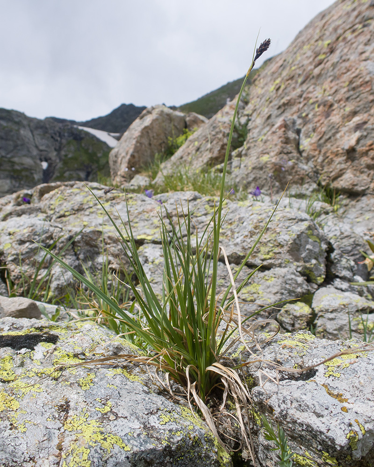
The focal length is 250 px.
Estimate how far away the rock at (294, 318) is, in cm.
235.7
